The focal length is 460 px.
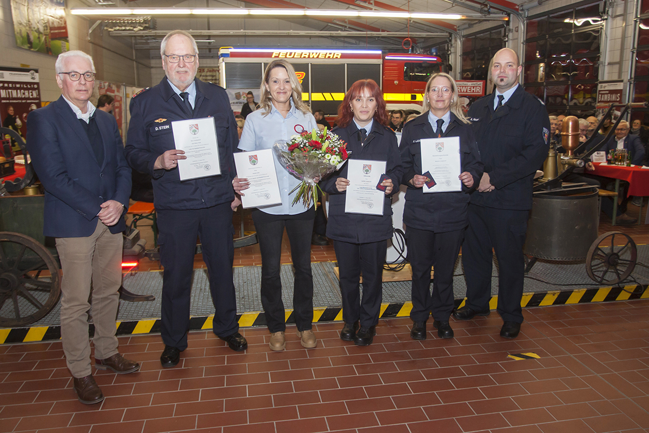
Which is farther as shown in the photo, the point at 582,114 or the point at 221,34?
the point at 221,34

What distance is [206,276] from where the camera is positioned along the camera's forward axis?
15.6 feet

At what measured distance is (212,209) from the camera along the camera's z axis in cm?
310

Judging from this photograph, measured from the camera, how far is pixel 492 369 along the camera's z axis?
3.12 m

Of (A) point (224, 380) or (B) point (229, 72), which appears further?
(B) point (229, 72)

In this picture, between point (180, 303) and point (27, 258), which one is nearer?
point (180, 303)

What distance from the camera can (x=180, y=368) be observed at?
3164mm

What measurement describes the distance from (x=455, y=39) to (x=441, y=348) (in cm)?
1848

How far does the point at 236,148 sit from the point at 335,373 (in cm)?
169

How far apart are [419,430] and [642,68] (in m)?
11.3

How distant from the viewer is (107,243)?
2.93m

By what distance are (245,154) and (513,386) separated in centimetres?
229

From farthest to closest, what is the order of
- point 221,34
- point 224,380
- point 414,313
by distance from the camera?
point 221,34 > point 414,313 > point 224,380

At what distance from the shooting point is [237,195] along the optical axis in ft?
10.6

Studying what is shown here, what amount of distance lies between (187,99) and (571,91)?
12.8 metres

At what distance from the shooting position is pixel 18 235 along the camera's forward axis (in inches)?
144

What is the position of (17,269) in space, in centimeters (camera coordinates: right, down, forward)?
(-250, 43, 371)

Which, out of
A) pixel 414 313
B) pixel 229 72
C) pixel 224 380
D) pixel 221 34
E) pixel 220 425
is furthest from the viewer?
pixel 221 34

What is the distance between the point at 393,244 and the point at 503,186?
4.64ft

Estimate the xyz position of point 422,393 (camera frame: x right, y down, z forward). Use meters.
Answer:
(0.61, 1.10, 2.85)

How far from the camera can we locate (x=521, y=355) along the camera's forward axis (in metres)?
3.30

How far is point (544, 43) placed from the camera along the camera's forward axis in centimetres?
1366

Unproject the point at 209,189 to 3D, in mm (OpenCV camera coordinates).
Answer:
(-759, -180, 3010)
